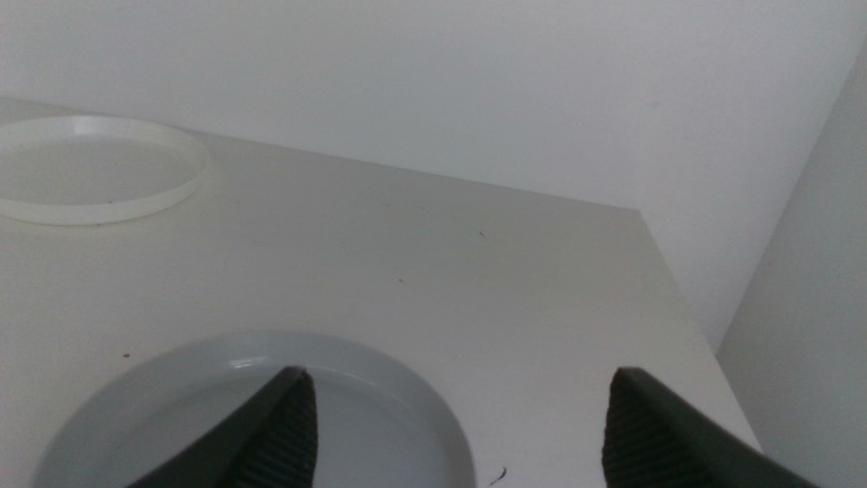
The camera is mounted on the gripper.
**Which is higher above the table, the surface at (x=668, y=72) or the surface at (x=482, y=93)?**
The surface at (x=668, y=72)

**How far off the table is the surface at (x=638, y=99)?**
Approximately 4.4 in

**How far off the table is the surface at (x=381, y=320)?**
Approximately 0.0 in

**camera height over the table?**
Approximately 9.2 in

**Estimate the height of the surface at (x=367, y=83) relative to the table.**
Approximately 3.3 in

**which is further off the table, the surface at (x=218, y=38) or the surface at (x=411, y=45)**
The surface at (x=411, y=45)

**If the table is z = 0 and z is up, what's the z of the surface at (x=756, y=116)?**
Approximately 4.6 in

